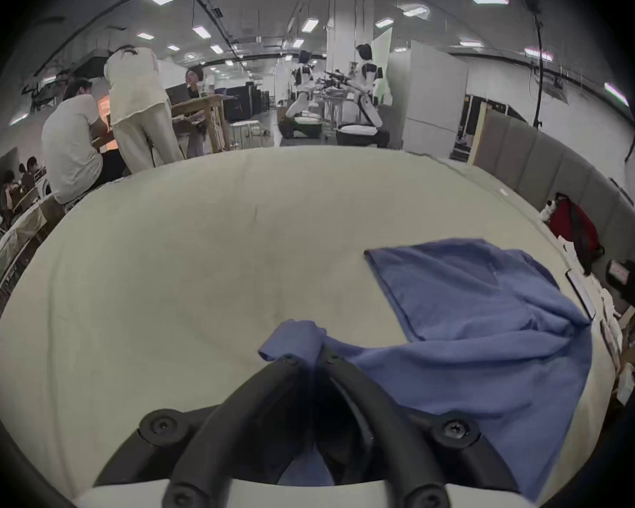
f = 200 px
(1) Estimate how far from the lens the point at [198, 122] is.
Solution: Somewhere near 1.486m.
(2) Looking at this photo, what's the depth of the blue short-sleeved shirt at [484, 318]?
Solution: Around 0.169m.
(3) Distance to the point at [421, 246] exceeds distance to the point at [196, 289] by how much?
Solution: 0.074m behind.
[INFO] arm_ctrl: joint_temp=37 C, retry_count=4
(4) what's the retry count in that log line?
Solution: 4
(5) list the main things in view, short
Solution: blue garment, bed, padded headboard, red bag, people, robots
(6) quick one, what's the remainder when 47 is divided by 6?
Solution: 5
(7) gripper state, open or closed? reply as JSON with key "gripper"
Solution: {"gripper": "closed"}
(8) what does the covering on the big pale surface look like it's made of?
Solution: It looks like fabric.
